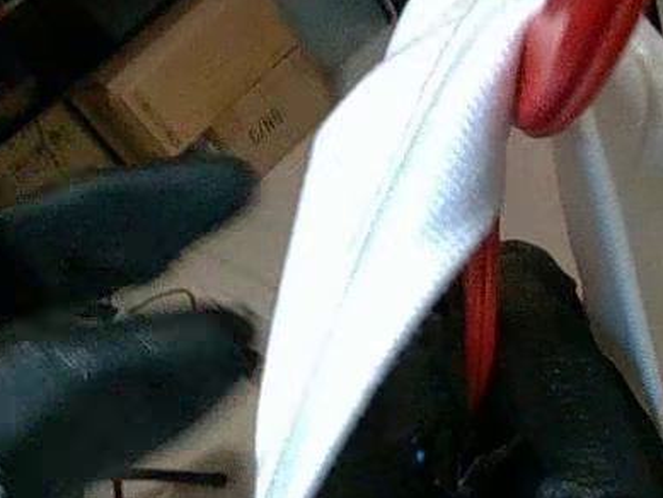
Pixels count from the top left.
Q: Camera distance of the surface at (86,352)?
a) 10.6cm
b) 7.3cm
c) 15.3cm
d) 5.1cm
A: a
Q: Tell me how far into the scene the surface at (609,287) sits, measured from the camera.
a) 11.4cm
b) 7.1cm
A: b
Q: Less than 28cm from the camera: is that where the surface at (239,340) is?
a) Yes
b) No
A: a
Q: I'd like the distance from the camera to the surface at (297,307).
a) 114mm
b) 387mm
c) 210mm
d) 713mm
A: a
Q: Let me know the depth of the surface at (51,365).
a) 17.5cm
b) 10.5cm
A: b
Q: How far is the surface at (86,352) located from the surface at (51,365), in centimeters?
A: 0.5cm
